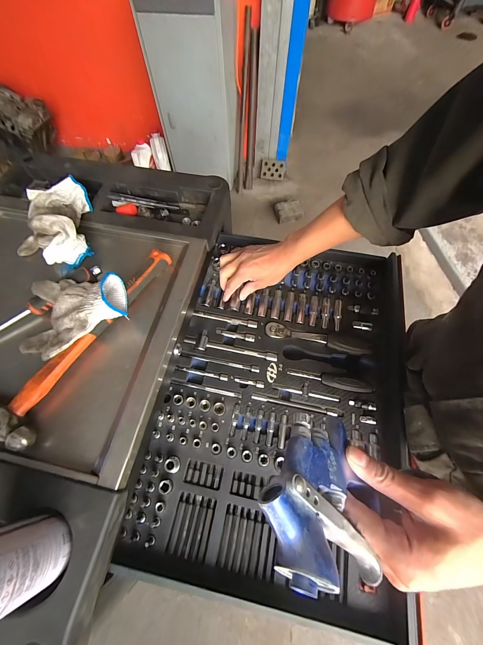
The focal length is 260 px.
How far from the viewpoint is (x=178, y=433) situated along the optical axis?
1.369 feet

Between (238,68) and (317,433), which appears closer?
(317,433)

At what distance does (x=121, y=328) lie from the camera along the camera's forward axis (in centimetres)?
40.1

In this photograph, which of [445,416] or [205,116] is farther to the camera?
[205,116]

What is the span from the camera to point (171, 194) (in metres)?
0.509

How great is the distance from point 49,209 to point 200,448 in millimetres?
454

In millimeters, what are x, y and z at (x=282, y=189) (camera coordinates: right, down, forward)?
(294, -955, 1881)

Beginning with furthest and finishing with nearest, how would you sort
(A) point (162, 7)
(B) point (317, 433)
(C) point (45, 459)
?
(A) point (162, 7) > (C) point (45, 459) > (B) point (317, 433)

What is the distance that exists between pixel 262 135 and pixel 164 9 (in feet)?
2.601

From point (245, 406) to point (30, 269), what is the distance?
436 millimetres

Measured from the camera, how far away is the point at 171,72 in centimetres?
131.8

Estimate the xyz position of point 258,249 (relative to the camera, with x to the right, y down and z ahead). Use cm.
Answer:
(3.0, -12.7, 45.4)

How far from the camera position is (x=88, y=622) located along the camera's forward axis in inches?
10.54

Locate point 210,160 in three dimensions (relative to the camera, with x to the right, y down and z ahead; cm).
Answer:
(-19.8, -104.3, 168.7)

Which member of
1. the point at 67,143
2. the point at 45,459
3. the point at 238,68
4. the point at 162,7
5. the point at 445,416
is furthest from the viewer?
the point at 67,143

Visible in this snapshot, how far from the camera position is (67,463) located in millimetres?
320

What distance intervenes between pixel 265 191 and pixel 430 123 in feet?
5.798

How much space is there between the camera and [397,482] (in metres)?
0.195

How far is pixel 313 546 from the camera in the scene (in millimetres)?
151

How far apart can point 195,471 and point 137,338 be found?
0.726 ft

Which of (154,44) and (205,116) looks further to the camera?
(205,116)

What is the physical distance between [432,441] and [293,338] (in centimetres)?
24.6

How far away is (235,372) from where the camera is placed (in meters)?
0.461
